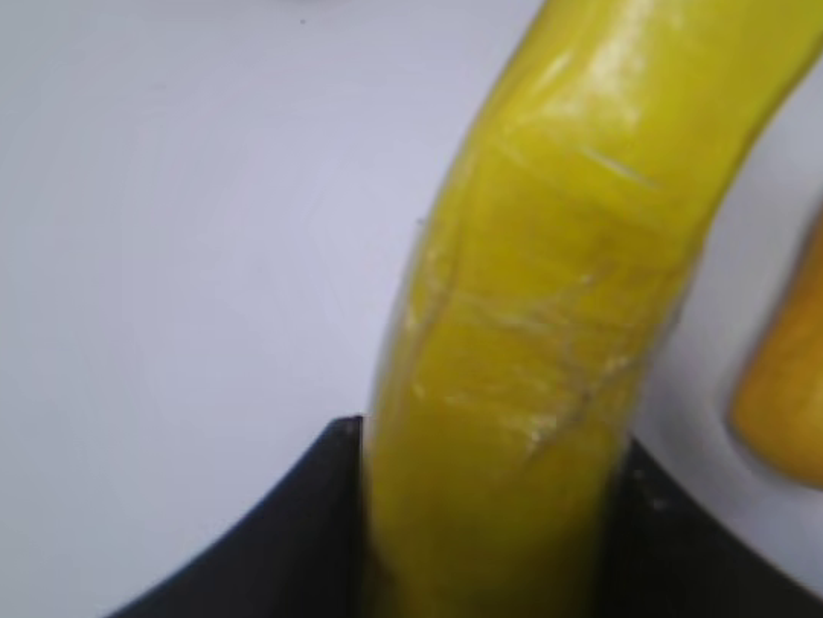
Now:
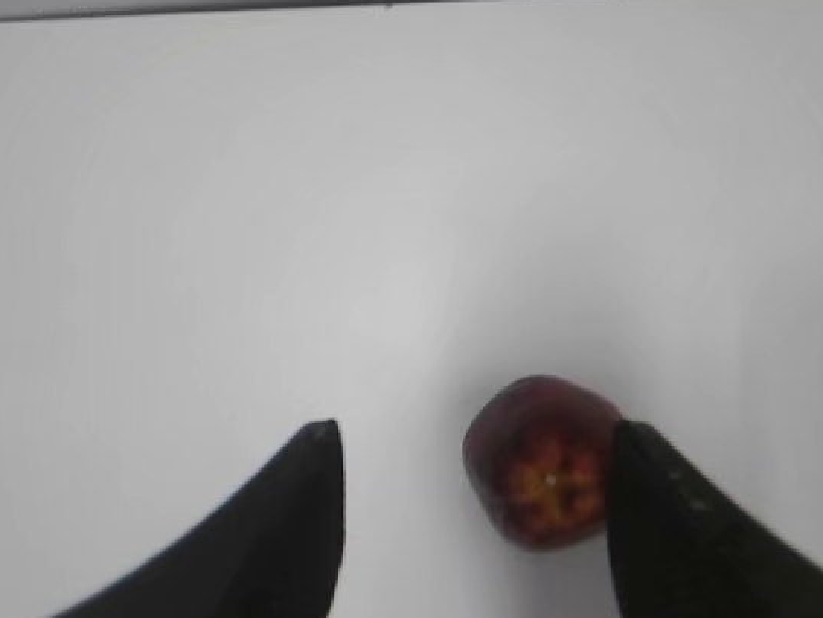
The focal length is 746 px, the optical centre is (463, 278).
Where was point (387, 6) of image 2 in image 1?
out of view
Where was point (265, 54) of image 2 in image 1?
out of view
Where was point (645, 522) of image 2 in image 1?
on the gripper
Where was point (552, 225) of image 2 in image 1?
out of view
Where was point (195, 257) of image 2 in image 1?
out of view
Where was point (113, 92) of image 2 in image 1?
out of view
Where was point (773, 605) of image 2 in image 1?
on the gripper
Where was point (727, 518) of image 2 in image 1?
on the gripper
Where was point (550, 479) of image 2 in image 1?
out of view
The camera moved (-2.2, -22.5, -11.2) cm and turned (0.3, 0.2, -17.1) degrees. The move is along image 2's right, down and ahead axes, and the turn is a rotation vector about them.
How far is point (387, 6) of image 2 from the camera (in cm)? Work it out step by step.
Same point in image 1: out of view, so can't triangulate
Depth by eye ≈ 38.9 cm
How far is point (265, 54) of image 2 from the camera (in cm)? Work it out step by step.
Same point in image 1: out of view, so can't triangulate
Depth by eye ≈ 38.4 cm
